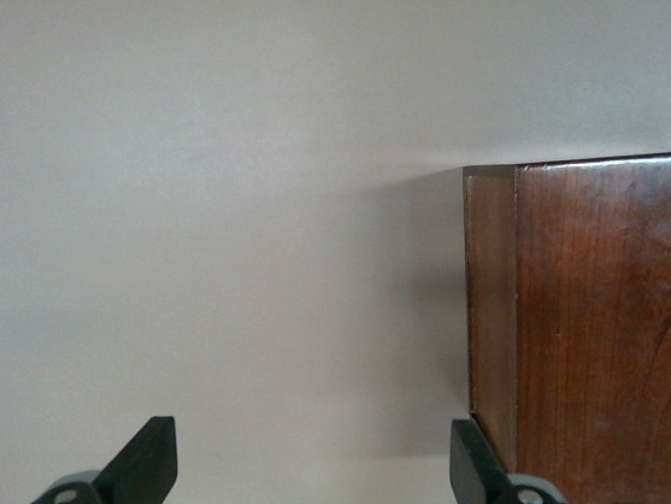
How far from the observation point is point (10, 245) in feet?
2.156

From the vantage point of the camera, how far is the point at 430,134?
59.9 centimetres

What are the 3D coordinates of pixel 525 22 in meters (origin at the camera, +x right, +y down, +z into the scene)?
(0.232, -0.280, 0.571)

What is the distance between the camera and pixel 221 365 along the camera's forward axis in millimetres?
666

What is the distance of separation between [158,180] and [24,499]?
0.551 metres

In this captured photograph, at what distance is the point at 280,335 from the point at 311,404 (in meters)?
0.112

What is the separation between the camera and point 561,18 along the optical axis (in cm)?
56.8

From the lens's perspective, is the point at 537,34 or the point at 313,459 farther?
the point at 313,459

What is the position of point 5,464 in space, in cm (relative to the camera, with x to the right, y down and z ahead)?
(-51.0, 32.9, 71.3)

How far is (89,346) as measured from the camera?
67.4cm

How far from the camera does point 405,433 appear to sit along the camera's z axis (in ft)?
2.179

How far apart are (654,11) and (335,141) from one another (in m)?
0.413

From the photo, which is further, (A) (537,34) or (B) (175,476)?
(A) (537,34)

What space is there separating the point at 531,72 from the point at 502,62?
0.038 m

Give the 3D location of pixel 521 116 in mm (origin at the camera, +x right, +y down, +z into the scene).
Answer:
(234, -171, 588)

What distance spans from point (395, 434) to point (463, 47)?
52.8 centimetres

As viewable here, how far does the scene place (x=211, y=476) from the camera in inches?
27.34

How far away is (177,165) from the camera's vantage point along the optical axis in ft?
2.052

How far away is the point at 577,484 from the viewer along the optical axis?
0.435 meters

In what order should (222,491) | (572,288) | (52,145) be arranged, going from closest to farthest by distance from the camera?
(572,288)
(52,145)
(222,491)

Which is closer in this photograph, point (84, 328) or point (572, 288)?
point (572, 288)

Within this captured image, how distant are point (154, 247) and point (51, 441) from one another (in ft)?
1.155

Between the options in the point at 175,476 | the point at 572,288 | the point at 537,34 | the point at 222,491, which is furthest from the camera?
the point at 222,491
